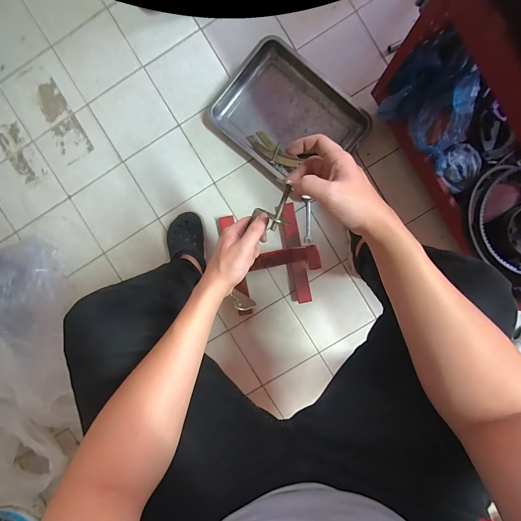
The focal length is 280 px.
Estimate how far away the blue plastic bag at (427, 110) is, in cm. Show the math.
Endpoints: (396, 72), (482, 165)
Physical size: about 29.7 cm
Apparent size = sqrt((482 - 396)^2 + (165 - 72)^2) = 127 px
Distance from the camera = focal length * physical size / apparent size = 280 * 29.7 / 127 = 65.5 cm
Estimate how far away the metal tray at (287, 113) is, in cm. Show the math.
Endpoints: (244, 59), (352, 150)
Physical size: about 39.4 cm
Apparent size = sqrt((352 - 244)^2 + (150 - 59)^2) = 141 px
Distance from the camera = focal length * physical size / apparent size = 280 * 39.4 / 141 = 78.2 cm
